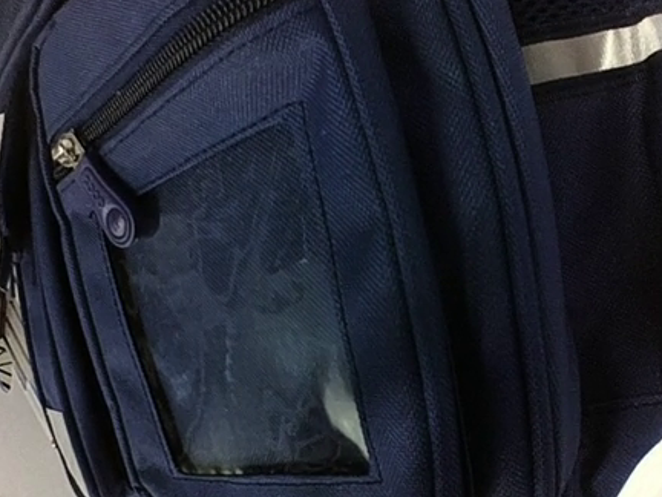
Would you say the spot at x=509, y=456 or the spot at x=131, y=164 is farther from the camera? Out of the spot at x=509, y=456 and the spot at x=131, y=164, the one further from the camera is the spot at x=131, y=164.
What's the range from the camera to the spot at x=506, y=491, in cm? Seen from the camera, the spot at x=506, y=491 lies at a depth of 9.4 cm.
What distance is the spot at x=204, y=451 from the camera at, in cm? In camera coordinates, the spot at x=204, y=451 has a depth of 13.8 cm.
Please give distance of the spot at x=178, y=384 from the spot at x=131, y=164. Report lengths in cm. Going straight from the spot at x=178, y=384 to the spot at x=131, y=164 covers 6.1 cm.
